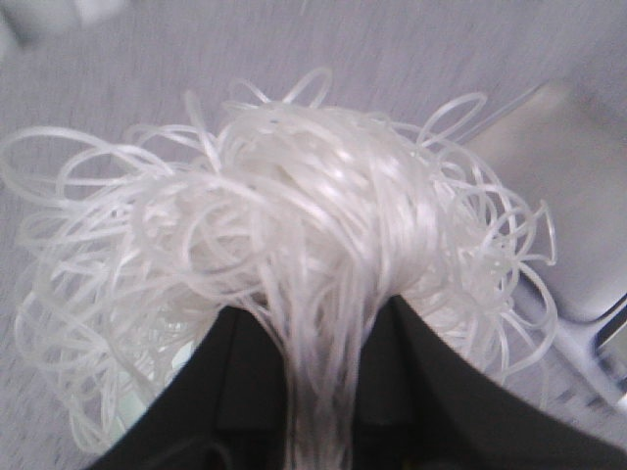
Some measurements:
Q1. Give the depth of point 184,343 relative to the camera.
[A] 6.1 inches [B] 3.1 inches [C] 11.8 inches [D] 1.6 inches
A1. A

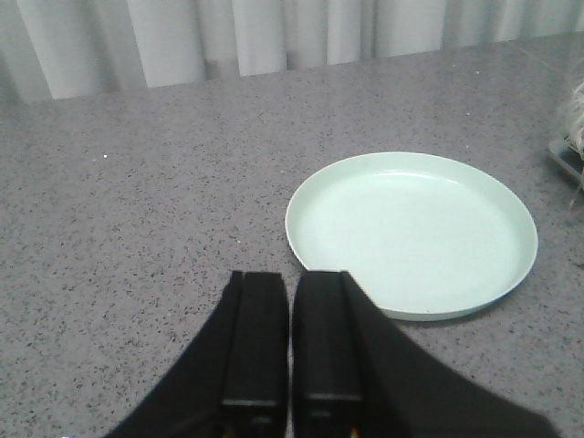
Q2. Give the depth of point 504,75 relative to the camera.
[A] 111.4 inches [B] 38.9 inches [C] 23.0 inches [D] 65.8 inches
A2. C

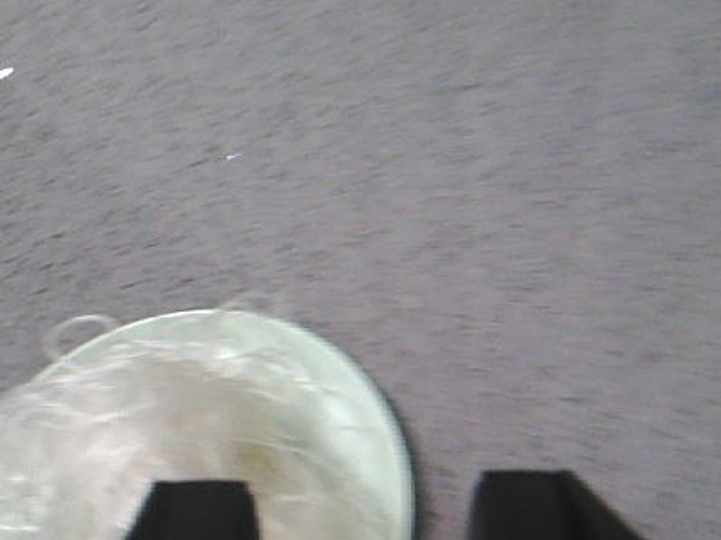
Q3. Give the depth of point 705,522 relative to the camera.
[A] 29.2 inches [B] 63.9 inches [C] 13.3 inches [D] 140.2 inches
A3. C

